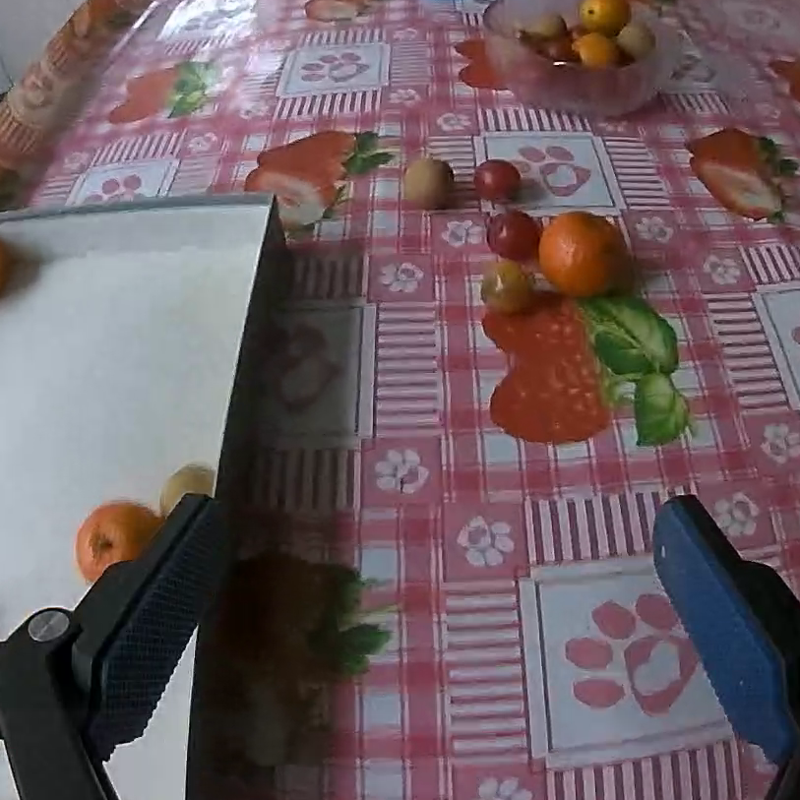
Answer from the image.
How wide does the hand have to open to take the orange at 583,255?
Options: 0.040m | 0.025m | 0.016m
0.040m
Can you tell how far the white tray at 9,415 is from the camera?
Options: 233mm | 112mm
233mm
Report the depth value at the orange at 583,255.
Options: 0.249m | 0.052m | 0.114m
0.249m
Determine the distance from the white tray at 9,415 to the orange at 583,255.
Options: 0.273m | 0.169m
0.273m
